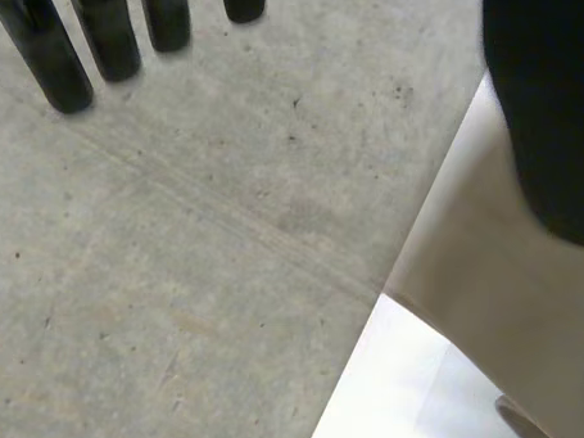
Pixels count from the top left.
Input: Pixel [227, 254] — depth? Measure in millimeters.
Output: 488 mm
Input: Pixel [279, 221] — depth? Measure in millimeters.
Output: 504 mm
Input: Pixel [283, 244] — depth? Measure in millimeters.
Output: 501 mm
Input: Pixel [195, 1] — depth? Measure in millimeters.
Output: 526 mm
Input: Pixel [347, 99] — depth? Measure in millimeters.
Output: 542 mm
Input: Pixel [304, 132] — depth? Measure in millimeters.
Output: 526 mm
